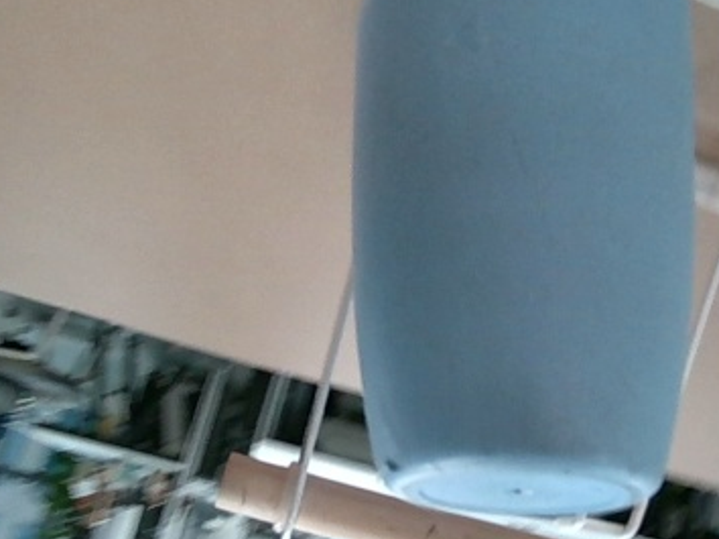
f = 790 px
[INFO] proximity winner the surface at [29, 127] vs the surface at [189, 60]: surface at [189, 60]
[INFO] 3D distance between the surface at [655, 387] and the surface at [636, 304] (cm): 1.4
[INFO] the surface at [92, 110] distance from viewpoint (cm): 42.1
